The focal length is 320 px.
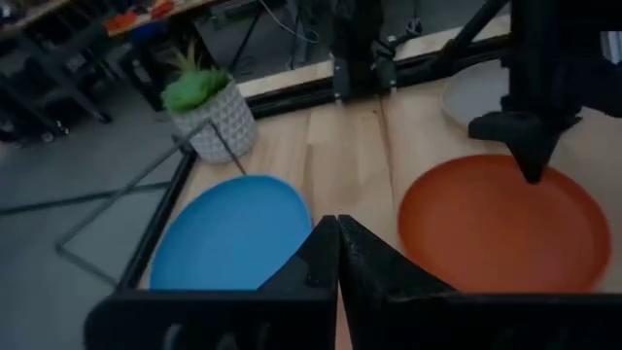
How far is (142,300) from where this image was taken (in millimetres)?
34

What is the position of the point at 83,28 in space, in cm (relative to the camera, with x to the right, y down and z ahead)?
(-219.2, -142.2, 296.4)

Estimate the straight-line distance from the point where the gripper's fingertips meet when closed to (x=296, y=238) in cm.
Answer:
22.6

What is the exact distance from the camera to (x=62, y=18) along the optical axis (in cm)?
285.4

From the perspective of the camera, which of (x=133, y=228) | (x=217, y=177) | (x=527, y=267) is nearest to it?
(x=527, y=267)

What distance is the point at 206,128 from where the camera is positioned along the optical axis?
548mm

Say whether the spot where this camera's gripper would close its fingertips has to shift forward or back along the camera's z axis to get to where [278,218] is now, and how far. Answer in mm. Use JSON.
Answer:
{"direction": "forward", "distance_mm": 248}

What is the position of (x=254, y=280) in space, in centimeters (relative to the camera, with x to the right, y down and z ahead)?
(-6.1, 10.5, 32.3)

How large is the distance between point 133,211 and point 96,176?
2.374ft

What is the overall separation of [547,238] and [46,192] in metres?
3.237

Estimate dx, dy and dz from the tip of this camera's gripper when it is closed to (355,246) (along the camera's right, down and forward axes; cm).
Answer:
(0.1, -0.2, -2.9)

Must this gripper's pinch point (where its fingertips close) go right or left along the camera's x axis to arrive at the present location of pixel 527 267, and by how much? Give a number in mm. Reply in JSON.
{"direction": "right", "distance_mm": 209}

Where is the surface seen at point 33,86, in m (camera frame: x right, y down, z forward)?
(-2.653, -0.872, 2.953)

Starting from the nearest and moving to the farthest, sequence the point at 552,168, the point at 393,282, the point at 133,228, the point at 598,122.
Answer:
the point at 393,282, the point at 552,168, the point at 598,122, the point at 133,228

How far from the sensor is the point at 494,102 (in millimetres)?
498

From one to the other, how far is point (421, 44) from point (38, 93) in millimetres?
3723

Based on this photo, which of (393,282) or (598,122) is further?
(598,122)

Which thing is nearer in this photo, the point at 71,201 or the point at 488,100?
the point at 488,100

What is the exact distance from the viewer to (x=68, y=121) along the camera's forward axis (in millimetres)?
3262

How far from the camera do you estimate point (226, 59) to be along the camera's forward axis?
10.090 feet

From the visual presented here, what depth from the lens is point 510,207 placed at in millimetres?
367

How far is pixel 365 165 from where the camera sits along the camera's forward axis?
491mm

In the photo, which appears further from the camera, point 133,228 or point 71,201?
point 71,201

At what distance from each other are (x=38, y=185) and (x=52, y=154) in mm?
474

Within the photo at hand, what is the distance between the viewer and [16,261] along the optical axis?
200.3cm

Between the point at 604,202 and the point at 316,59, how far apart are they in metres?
2.480

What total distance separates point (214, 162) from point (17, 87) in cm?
346.7
